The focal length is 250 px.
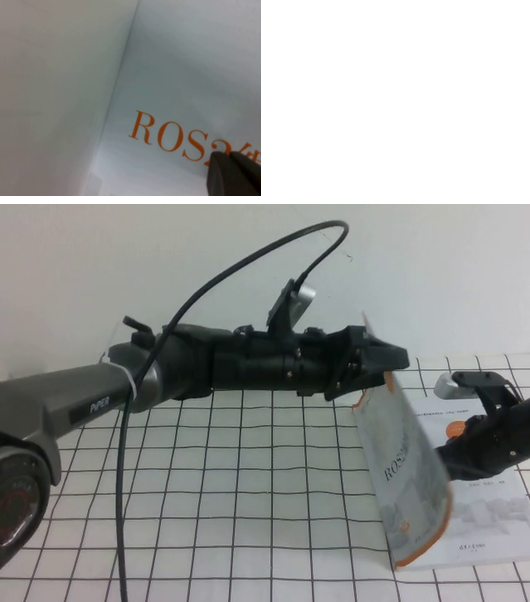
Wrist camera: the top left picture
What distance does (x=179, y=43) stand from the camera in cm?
13.8

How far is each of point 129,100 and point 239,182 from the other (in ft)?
0.253

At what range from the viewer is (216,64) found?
0.133 metres

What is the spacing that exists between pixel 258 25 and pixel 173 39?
0.043 meters

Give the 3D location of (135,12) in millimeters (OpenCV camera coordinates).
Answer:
(4, -53, 145)

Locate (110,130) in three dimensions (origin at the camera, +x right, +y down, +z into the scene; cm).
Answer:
(-1.2, 1.7, 15.1)

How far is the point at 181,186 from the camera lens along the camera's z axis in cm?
13.9

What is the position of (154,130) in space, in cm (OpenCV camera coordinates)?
(1.4, 1.6, 14.2)

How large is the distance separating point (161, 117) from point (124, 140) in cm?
2.7

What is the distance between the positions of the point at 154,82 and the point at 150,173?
2.06 inches

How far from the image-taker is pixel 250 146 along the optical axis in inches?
5.07

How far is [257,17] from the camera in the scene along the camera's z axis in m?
0.127

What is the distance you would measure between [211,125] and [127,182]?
0.060 meters

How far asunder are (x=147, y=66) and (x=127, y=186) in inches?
2.86

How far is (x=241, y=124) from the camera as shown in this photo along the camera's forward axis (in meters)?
0.130

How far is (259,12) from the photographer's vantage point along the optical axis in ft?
0.415

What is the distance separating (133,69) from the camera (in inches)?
5.74

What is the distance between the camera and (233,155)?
0.356 feet
